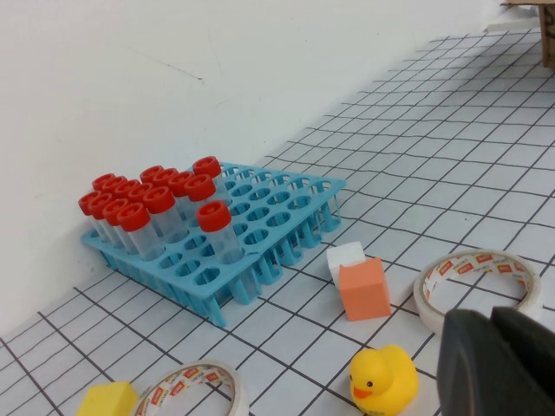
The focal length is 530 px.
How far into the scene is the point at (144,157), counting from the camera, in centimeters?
Approximately 67.5 cm
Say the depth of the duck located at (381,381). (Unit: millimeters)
Approximately 334 mm
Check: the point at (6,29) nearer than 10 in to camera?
Nope
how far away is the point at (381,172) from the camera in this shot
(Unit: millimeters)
Approximately 639 mm
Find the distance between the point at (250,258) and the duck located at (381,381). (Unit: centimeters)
Approximately 17.9 cm
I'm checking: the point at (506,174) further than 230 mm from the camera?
Yep
